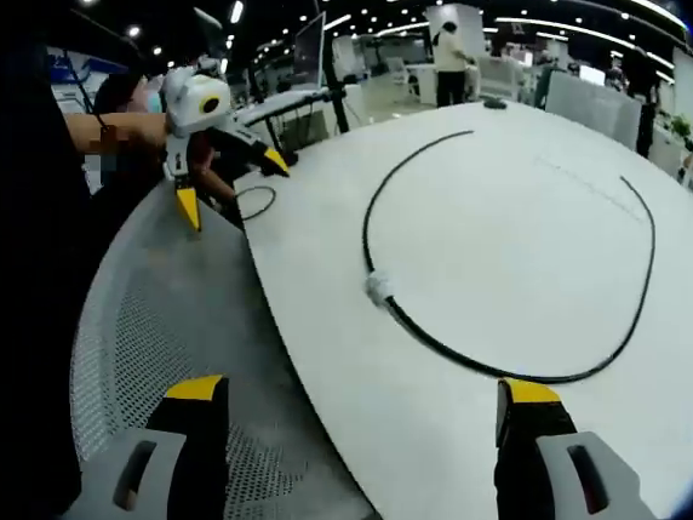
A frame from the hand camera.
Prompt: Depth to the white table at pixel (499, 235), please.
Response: about 276 millimeters

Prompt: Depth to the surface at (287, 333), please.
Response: about 244 millimeters

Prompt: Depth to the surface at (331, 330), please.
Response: about 238 millimeters

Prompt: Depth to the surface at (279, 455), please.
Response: about 160 millimeters

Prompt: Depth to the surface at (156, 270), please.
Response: about 222 millimeters

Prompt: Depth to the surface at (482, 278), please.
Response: about 241 millimeters

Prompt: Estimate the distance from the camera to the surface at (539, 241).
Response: about 255 millimeters

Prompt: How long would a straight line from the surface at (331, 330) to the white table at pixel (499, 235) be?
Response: about 229 millimeters

